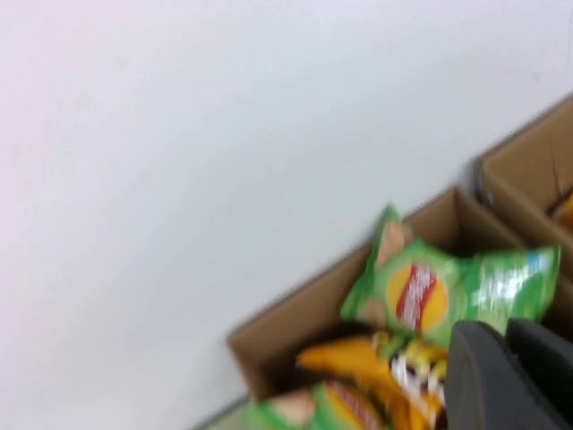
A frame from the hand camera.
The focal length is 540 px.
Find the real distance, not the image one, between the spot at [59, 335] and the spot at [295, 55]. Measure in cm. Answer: Straight line: 32.6 cm.
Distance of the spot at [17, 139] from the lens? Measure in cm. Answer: The spot at [17, 139] sits about 35.7 cm away.
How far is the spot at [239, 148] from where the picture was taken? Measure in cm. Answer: Looks like 44.3 cm.
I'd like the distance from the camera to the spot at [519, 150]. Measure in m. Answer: About 0.589 m.
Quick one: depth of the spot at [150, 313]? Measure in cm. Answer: Looks like 53.1 cm.
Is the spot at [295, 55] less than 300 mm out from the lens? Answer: no
